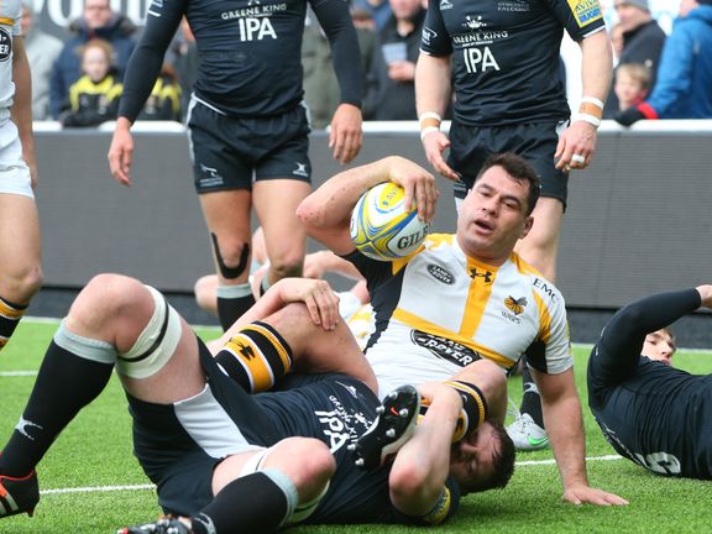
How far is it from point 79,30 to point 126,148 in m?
8.04

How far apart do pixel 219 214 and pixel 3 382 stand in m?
2.29

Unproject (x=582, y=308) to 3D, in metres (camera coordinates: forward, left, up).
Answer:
(11.69, -1.84, -0.34)

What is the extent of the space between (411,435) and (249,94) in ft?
12.6

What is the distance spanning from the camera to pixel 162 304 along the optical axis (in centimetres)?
413

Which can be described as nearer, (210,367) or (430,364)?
(210,367)

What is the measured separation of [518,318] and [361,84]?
2.75 metres

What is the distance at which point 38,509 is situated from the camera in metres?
4.82

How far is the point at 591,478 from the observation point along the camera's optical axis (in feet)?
18.4

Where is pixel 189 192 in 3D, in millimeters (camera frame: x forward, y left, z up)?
(13488, 1546, 696)

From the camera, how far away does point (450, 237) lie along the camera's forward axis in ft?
17.9

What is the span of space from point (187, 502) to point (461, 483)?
3.22 ft

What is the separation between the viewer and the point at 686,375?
559 cm

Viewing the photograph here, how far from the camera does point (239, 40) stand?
7.75 metres

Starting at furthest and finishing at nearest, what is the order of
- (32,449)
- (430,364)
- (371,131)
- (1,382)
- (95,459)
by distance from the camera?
(371,131) → (1,382) → (95,459) → (430,364) → (32,449)

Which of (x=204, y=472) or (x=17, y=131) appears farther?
(x=17, y=131)

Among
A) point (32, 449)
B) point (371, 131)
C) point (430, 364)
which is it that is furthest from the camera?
point (371, 131)

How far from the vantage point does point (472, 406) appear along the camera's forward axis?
15.1 feet

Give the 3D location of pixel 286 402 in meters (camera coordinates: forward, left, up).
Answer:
(4.56, 0.22, -0.43)

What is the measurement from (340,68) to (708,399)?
3103mm

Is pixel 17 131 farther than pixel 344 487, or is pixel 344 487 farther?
pixel 17 131

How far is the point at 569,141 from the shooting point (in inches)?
247

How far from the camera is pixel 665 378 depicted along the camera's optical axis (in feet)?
18.3
